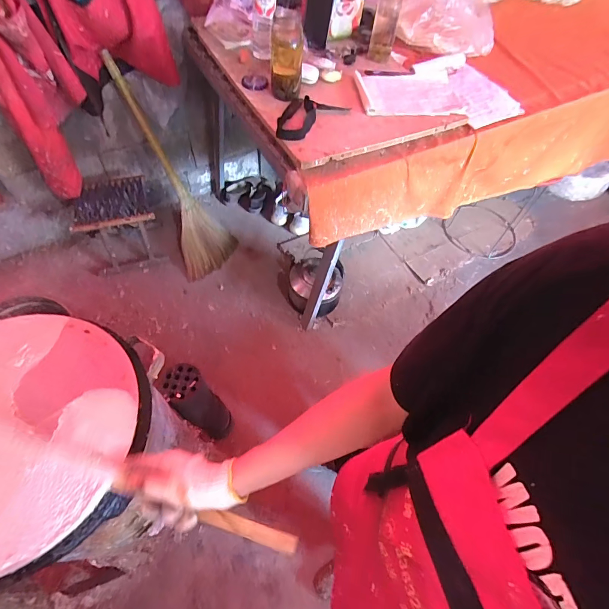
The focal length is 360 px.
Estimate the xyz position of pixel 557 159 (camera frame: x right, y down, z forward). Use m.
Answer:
(0.994, -0.570, 1.449)

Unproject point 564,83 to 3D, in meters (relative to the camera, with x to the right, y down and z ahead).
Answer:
(0.943, -0.802, 1.347)

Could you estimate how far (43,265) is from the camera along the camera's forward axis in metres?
1.779

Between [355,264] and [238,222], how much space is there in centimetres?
66.6

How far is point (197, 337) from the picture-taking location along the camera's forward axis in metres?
1.579

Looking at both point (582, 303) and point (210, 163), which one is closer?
point (582, 303)

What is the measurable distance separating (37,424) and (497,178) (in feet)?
4.971

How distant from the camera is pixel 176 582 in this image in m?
1.078

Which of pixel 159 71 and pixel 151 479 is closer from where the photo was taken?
pixel 151 479

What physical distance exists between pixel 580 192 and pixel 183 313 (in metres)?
2.513

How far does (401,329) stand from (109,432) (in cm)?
138.4

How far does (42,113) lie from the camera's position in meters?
1.212

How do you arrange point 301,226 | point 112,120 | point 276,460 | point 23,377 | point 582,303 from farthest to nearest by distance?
point 301,226 → point 112,120 → point 23,377 → point 276,460 → point 582,303

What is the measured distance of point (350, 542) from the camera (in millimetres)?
636

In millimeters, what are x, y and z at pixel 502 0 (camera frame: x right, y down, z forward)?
(893, -1374, 1693)

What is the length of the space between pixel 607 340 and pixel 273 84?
1.022 metres

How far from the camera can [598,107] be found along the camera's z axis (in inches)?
53.13

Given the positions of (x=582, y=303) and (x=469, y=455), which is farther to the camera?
(x=469, y=455)

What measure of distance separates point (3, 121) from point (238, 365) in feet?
4.059

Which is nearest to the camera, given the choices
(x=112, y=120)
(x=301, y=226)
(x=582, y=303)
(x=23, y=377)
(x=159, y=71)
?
(x=582, y=303)

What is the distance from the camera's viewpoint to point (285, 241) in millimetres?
1867

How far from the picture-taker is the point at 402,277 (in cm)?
178.7

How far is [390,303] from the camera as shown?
1.734 m
